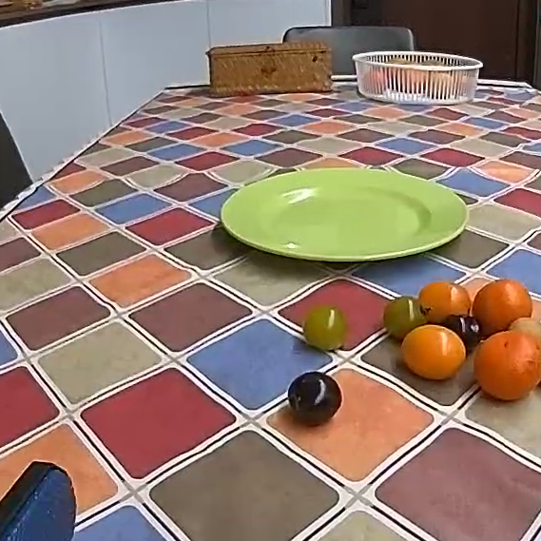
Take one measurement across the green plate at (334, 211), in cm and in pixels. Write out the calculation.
Actual span ≈ 21.8 cm
Edge pixels: (221, 214), (467, 214)
Apparent span = 467 - 221 = 246 px
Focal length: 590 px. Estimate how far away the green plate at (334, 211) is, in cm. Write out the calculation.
Distance from the camera = focal length · actual span / apparent span = 590 · 21.8 / 246 = 52.3 cm
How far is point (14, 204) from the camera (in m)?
0.623
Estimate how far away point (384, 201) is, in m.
0.569
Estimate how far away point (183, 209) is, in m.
0.582
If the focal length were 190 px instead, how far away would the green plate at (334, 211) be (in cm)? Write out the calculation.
Distance from the camera = focal length · actual span / apparent span = 190 · 21.8 / 246 = 16.8 cm
